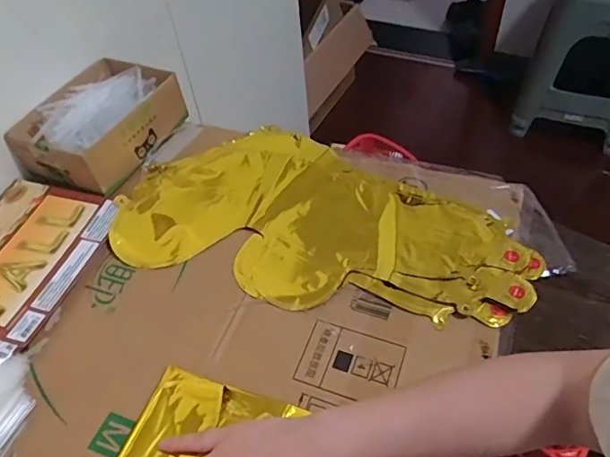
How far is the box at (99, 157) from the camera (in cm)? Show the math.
Edges: (41, 181), (155, 68)
Actual span ≈ 20.8 cm
Span in the image = √((155 - 41)² + (181 - 68)²) = 161 px
Focal length ≈ 500 px
Distance from the camera = focal length · actual span / span in the image = 500 · 20.8 / 161 = 64.6 cm
